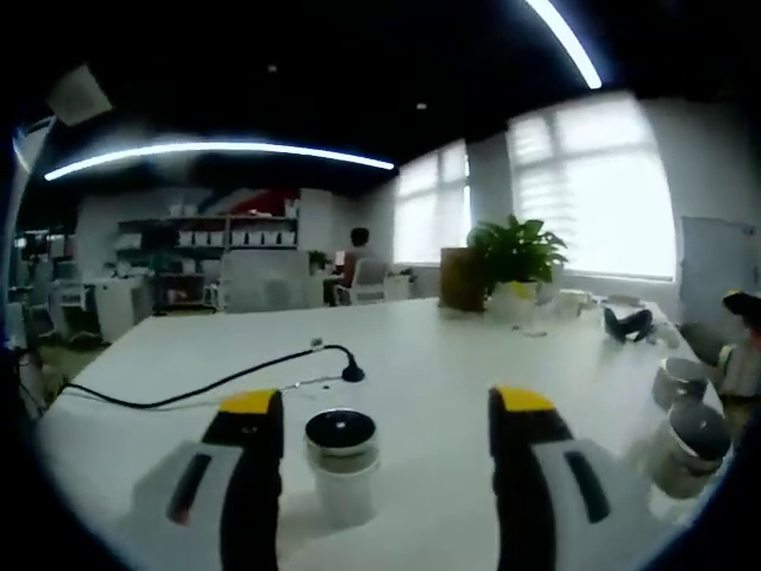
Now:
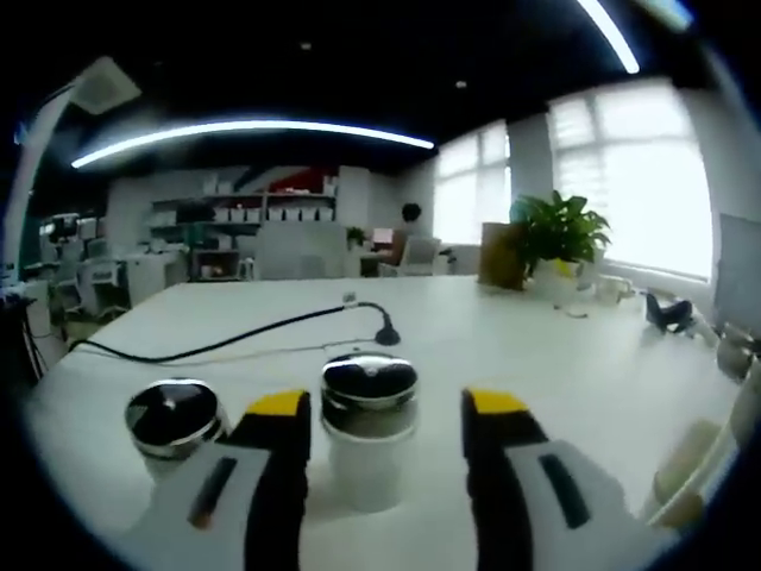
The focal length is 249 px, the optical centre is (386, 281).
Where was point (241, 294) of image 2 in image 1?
[215, 330]
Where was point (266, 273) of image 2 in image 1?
[233, 298]
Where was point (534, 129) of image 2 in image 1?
[493, 147]
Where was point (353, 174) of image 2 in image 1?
[315, 196]
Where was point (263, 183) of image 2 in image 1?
[226, 206]
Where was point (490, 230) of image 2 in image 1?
[448, 256]
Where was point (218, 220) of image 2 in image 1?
[182, 243]
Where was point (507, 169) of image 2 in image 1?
[466, 188]
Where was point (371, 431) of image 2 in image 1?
[346, 468]
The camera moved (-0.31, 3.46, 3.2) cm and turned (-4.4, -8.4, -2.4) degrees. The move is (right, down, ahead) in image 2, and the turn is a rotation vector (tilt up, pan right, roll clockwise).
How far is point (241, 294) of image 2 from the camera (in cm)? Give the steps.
Same point in image 1: (215, 330)
Lens distortion: too large to triangulate
Estimated depth ≈ 59.6 cm
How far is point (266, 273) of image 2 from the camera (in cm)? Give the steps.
Same point in image 1: (233, 298)
Lens distortion: too large to triangulate
Estimated depth ≈ 118.6 cm
